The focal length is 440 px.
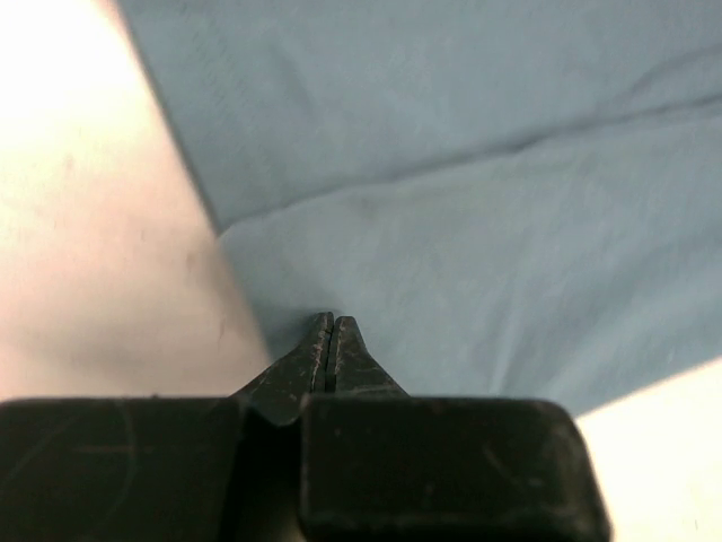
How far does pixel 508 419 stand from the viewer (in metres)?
0.034

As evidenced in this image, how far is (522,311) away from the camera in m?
0.169

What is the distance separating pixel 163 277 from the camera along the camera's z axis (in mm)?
151

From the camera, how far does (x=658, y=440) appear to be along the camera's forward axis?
0.193 metres

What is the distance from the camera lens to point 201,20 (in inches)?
5.44

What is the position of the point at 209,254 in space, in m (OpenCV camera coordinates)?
(-0.049, -0.007, 0.153)

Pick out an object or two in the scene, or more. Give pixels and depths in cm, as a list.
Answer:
- fabric (485,226): 16.2 cm

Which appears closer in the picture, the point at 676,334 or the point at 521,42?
the point at 521,42

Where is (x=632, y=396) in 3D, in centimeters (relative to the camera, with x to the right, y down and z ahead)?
(12.0, 5.2, 18.7)

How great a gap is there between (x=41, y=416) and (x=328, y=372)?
0.065m

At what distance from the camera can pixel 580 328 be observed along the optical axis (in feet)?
0.575

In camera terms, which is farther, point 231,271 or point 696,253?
point 696,253

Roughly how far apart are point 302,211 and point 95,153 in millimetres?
69

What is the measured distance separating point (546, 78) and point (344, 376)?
0.435ft

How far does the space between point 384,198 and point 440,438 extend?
129 mm

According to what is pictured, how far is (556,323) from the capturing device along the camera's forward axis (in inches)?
6.81

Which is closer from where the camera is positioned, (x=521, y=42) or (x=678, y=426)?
(x=521, y=42)

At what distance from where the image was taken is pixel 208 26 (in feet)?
0.456
